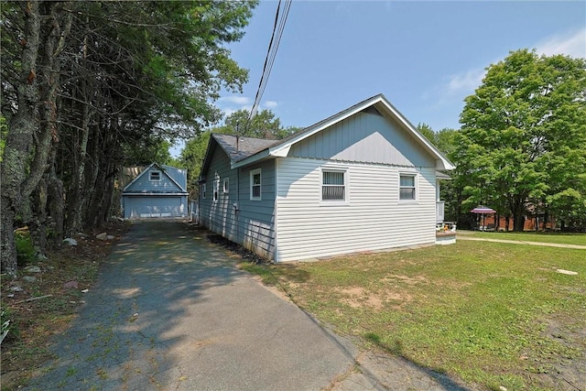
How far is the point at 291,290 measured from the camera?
5242mm

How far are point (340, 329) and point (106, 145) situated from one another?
14.9 meters

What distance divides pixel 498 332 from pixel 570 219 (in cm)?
2704

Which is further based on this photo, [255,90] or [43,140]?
[255,90]

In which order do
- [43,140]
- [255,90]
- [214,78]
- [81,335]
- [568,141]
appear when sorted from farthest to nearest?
1. [568,141]
2. [214,78]
3. [255,90]
4. [43,140]
5. [81,335]

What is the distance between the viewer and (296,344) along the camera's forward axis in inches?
129

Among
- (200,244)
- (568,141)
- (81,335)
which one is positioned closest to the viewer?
(81,335)

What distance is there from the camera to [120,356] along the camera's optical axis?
9.76 ft

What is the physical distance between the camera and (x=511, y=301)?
464 cm

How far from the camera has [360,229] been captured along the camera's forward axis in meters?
8.84

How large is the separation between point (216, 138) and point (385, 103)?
6.91 m

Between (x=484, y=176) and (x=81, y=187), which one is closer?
(x=81, y=187)

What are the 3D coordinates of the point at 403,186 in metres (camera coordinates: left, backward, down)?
(-3.92, -9.95, -0.33)

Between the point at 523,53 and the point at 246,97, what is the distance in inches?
775

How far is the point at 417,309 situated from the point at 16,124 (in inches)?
306

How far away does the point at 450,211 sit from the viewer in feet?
93.1

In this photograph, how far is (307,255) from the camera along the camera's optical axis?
787 centimetres

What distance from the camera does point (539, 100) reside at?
60.3ft

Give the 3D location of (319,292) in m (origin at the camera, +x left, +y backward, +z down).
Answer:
(-0.48, -5.11, 1.77)

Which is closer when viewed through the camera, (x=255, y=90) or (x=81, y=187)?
(x=255, y=90)

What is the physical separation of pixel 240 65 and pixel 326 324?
1360 cm

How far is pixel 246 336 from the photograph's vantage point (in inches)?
137

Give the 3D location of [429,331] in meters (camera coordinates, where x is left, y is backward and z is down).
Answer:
(-1.73, -3.53, 1.72)
